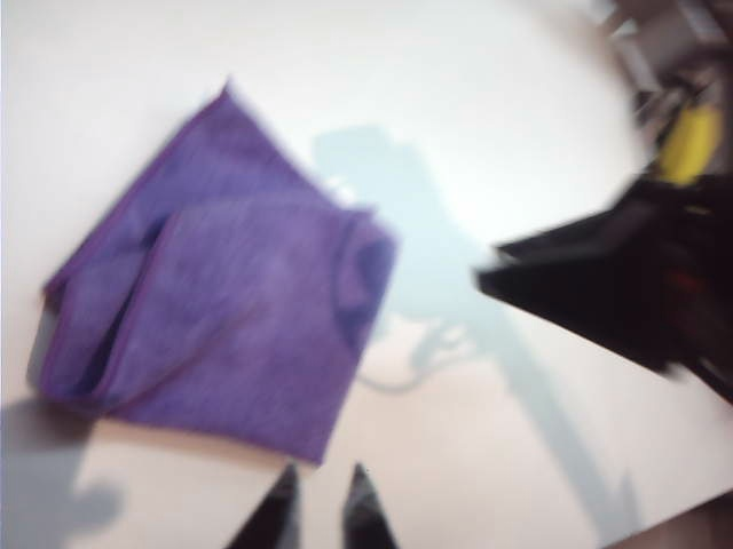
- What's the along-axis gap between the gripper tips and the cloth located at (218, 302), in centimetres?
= 14.2
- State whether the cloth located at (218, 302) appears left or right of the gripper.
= left
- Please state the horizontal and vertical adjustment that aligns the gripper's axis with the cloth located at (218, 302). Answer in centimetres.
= left: 6.6; down: 5.0
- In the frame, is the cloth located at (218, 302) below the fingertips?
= no
